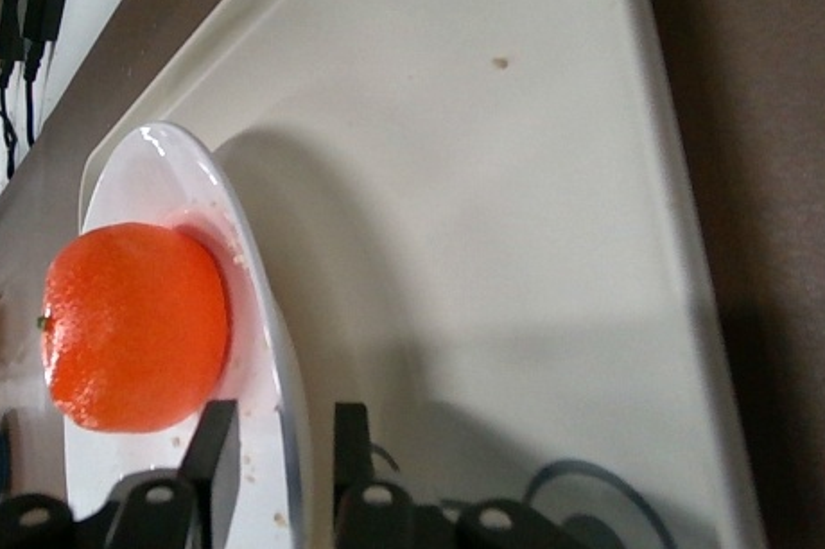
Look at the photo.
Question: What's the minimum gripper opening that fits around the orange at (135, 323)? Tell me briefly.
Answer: 61 mm or so.

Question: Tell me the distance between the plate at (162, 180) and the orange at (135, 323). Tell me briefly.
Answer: Around 60 mm.

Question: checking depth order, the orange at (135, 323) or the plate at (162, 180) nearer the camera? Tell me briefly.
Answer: The orange is closest.

